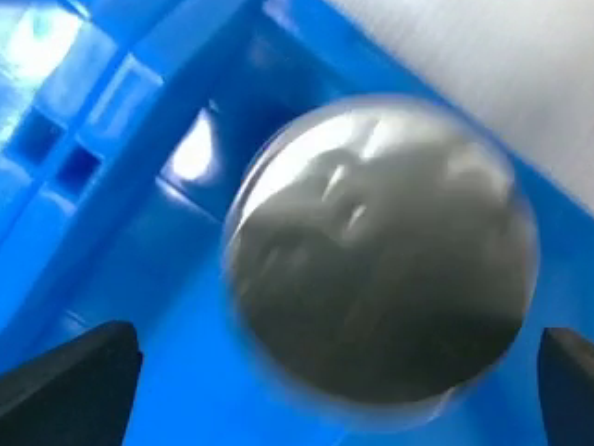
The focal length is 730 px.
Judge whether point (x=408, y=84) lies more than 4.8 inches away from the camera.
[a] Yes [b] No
[a] Yes
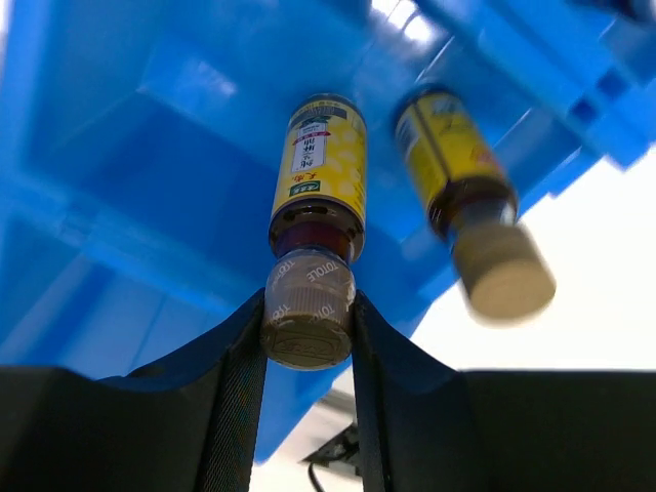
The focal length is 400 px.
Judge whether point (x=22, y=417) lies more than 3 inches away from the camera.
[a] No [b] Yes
[a] No
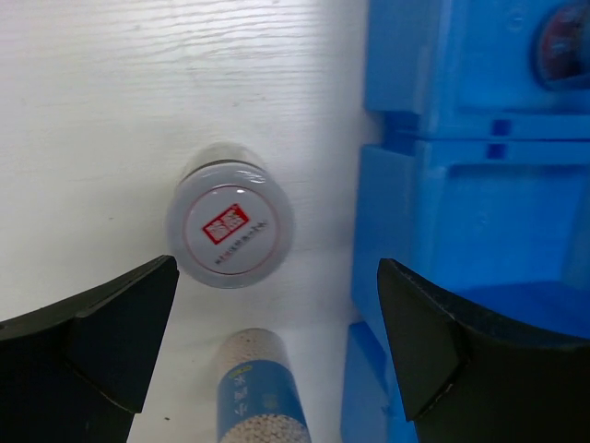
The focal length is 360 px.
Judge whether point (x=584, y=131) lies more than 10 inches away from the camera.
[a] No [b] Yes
[a] No
